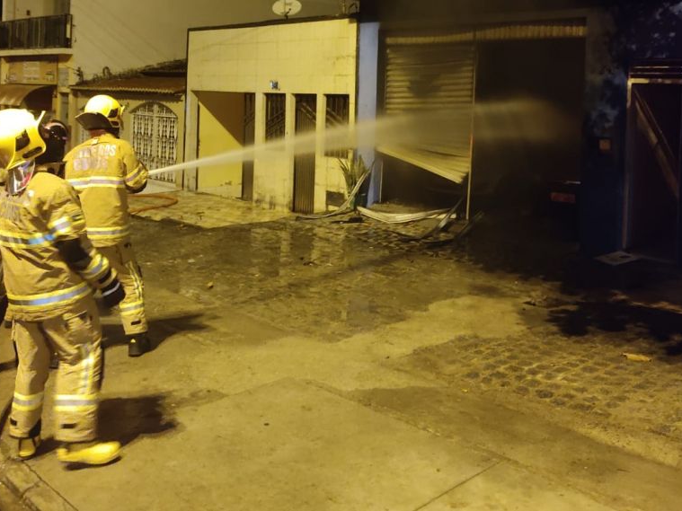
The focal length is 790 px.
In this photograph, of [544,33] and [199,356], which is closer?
[199,356]

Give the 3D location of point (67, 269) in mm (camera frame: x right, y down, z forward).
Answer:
(-1444, 76, 4156)

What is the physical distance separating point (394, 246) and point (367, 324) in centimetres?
393

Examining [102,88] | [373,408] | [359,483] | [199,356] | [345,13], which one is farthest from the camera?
[102,88]

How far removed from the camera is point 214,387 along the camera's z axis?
5554mm

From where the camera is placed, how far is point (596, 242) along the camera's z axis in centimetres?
1033

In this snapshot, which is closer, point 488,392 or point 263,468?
point 263,468

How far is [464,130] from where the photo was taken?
1219cm

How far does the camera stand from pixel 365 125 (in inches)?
542

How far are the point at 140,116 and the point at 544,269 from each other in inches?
520

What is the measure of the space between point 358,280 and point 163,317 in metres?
2.57

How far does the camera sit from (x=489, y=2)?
449 inches

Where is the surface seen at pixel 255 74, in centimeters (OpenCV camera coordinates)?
(-172, -364, 1591)

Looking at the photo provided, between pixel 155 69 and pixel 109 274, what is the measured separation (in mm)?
17808

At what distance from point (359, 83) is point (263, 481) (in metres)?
10.4

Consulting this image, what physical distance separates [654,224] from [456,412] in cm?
639

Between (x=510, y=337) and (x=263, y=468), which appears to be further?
(x=510, y=337)

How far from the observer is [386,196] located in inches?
539

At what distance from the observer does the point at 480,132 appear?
12146 mm

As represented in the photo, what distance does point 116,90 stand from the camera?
65.5ft

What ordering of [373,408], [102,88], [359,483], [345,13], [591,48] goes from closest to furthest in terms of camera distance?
1. [359,483]
2. [373,408]
3. [591,48]
4. [345,13]
5. [102,88]

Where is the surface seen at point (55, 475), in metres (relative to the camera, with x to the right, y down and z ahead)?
(-1.53, 1.18, 4.21)

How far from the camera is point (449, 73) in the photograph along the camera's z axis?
1248cm
